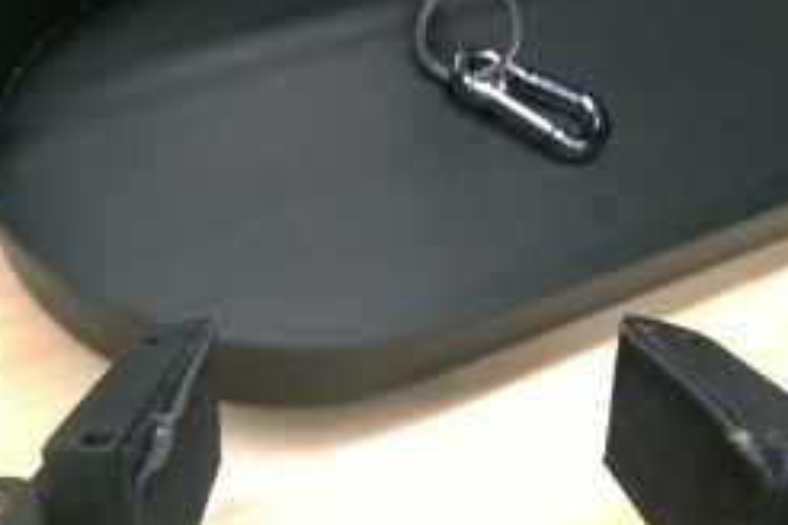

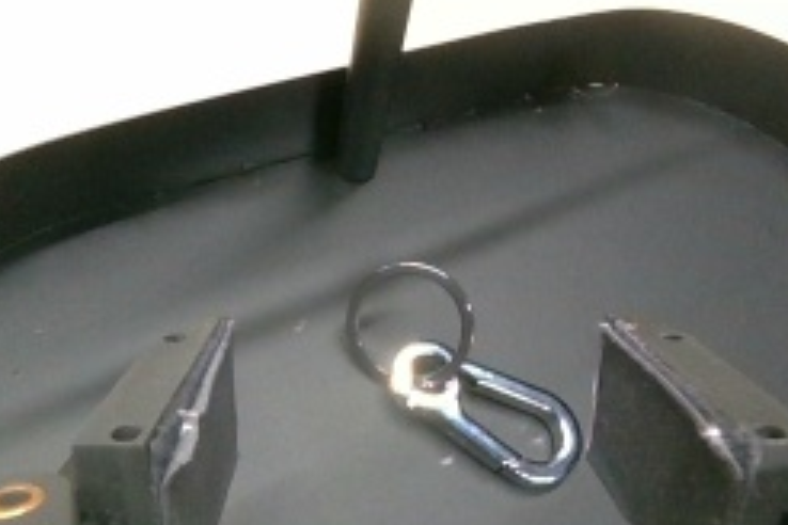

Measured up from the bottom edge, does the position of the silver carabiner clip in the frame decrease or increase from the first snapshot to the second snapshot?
decrease
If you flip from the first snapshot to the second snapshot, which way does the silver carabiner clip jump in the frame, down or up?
down
